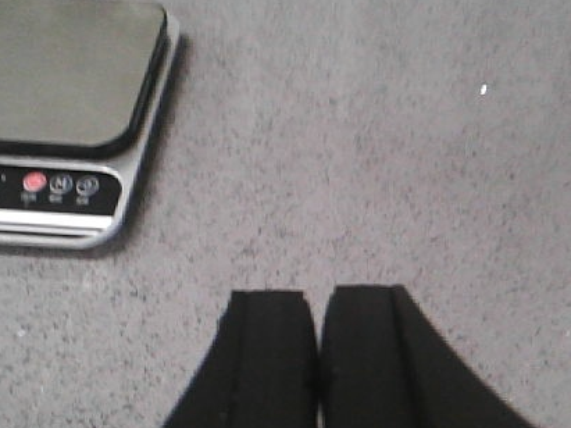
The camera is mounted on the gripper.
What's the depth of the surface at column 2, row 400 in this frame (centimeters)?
The depth is 33.2 cm.
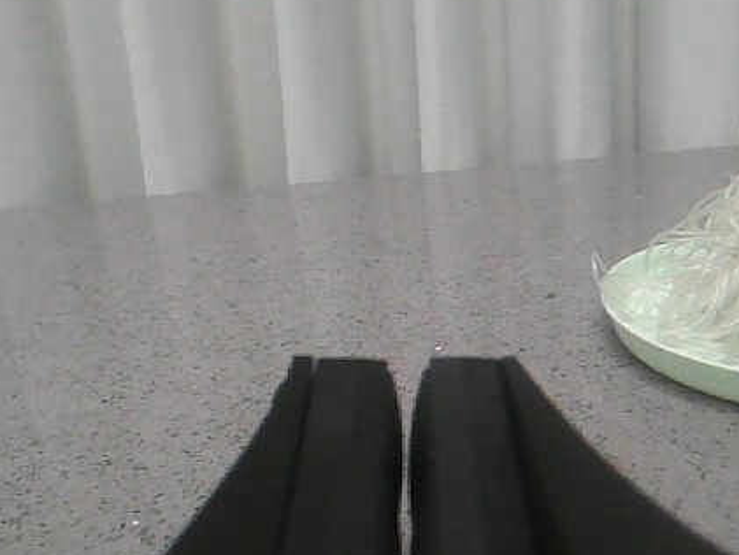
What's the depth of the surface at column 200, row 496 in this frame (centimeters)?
The depth is 32.8 cm.
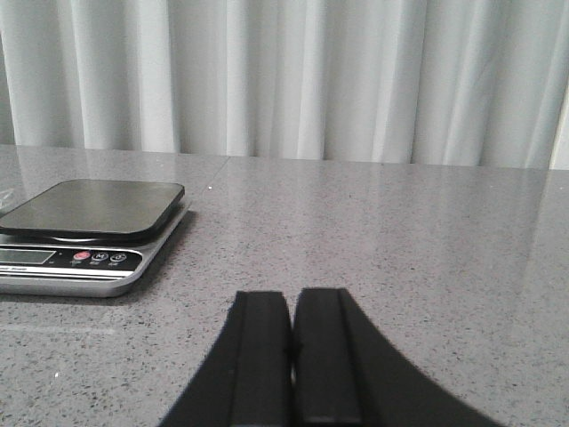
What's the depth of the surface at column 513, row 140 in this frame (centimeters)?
The depth is 77.4 cm.
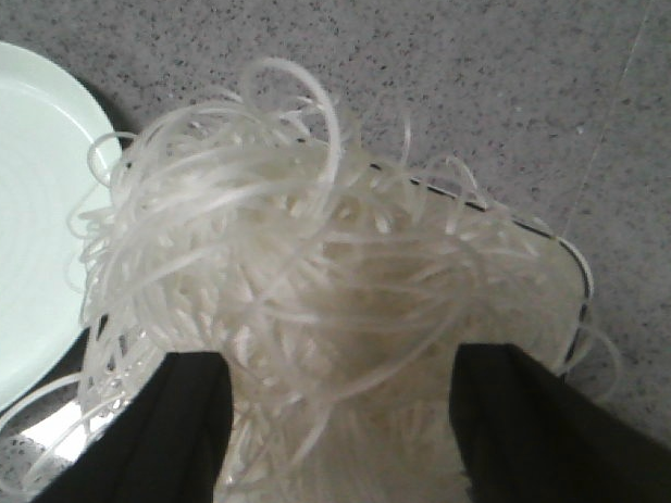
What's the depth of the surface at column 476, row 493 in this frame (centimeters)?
The depth is 9.3 cm.
